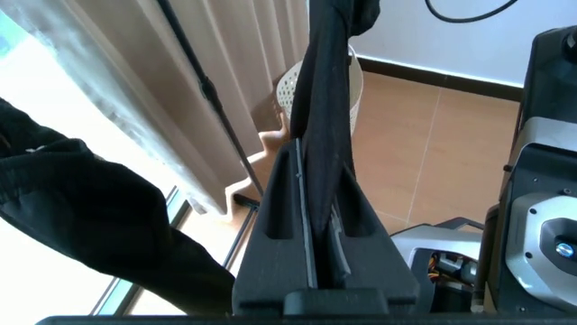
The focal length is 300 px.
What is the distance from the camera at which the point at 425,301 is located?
0.900 meters

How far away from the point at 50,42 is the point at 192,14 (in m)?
0.375

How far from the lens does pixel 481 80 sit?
1.472m

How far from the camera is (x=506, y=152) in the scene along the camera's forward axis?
53.20 inches

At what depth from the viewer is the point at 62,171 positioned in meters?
0.336

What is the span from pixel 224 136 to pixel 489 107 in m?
1.325

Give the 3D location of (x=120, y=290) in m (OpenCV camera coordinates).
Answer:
(-0.703, 0.545, 1.240)

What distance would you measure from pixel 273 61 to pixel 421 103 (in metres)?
0.830

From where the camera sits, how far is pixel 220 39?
3.155 ft

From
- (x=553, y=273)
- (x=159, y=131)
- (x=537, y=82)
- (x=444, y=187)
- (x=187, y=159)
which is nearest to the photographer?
(x=553, y=273)

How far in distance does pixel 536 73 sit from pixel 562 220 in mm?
259

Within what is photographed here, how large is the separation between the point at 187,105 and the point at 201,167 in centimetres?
28.9

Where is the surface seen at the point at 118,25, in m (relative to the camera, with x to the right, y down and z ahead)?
(-0.384, -0.312, 0.671)

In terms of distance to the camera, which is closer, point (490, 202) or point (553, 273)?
point (553, 273)

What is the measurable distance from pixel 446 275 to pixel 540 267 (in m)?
0.771

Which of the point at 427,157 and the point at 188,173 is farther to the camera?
the point at 427,157

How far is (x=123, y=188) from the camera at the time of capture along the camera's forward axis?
1.294 feet

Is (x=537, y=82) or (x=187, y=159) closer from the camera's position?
(x=537, y=82)

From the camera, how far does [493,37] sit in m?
1.300

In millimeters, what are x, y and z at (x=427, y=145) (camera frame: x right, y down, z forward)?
(694, -79, 1440)

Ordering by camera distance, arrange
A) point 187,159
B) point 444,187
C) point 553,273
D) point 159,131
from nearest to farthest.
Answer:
point 553,273 < point 159,131 < point 187,159 < point 444,187

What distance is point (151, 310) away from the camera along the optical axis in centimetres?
124.2

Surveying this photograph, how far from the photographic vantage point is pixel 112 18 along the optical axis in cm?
65.0
